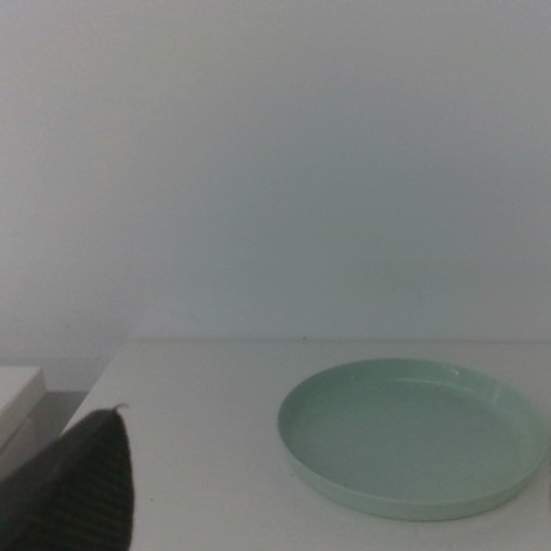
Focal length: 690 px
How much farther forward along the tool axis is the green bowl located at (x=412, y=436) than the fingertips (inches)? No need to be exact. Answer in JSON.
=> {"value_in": 13}
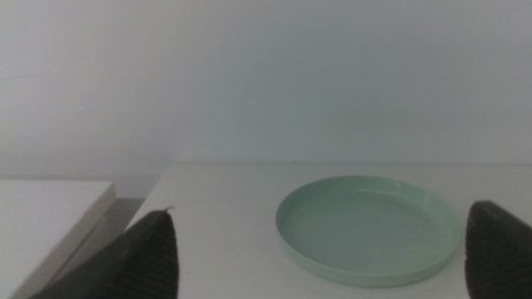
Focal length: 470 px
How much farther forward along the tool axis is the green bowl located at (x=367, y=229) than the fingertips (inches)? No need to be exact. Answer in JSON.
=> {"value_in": 13}
